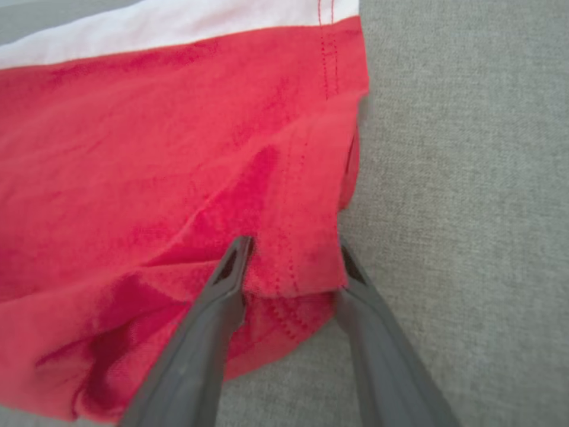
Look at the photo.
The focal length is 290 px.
Depth to the spot at pixel (77, 261), please. (Unit: metres) -> 0.111 metres
For this image, determine the depth of the spot at pixel (332, 344). (Unit: metres) -> 0.085 metres
Give me the depth of the spot at pixel (128, 127). (Unit: metres) -> 0.130 metres
Seen from the camera, which is farther off, the spot at pixel (501, 254) or the spot at pixel (70, 271)? -> the spot at pixel (70, 271)
Say how far the spot at pixel (452, 51) is from the spot at pixel (332, 344). (Unit: metres) -> 0.126 metres
how about the spot at pixel (452, 51), is it farther than 0.3 metres from the camera -> no
depth of the spot at pixel (118, 261)
(Unit: metres) -> 0.107 metres
